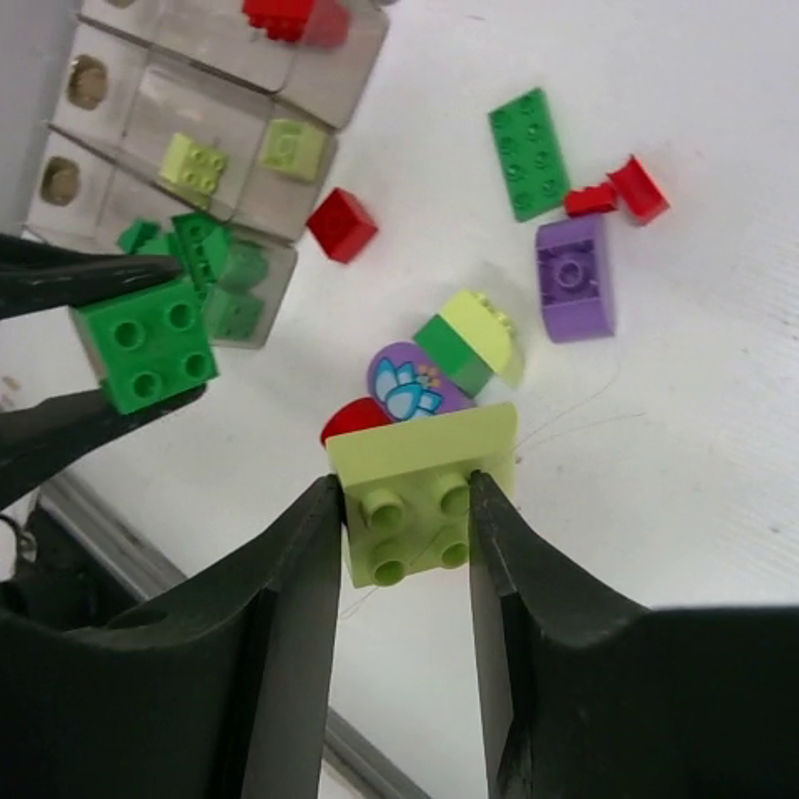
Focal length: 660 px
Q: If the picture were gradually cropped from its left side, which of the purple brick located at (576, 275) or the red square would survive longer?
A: the purple brick
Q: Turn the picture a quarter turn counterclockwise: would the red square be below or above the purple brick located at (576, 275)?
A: below
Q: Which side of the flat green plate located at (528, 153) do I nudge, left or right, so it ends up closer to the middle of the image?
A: right
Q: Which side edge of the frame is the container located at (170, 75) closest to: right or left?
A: left
